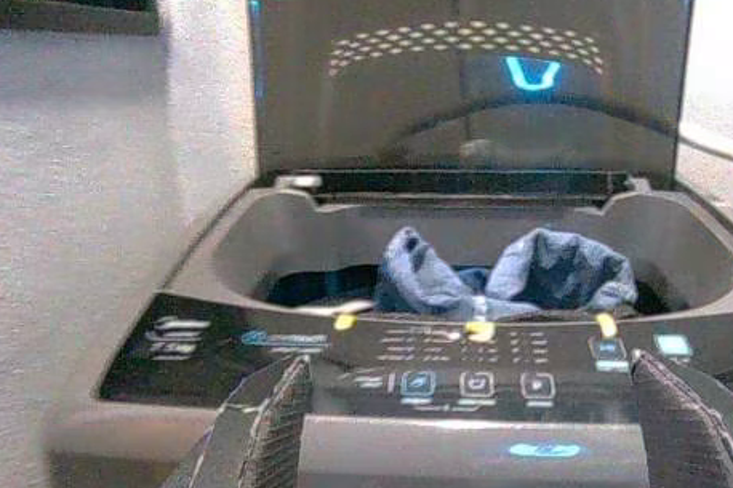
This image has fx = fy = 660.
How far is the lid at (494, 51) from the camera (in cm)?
64.5
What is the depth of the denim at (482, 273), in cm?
63.1
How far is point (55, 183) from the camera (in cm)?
57.3
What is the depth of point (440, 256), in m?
0.68
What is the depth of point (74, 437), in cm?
34.2
